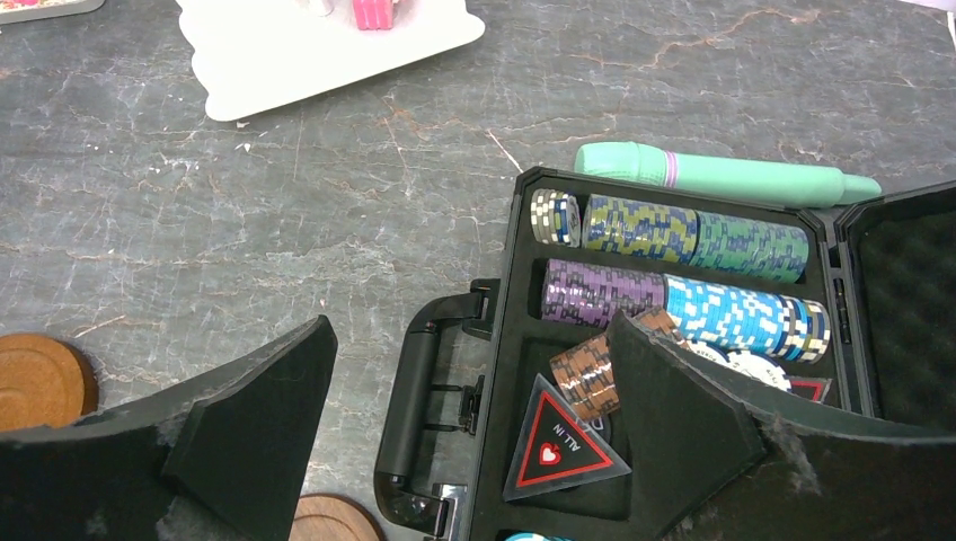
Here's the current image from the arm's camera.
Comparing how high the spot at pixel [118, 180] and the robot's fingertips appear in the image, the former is higher.
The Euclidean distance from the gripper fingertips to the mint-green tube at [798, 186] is 33.2 centimetres.
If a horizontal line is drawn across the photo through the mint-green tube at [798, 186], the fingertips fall below it.
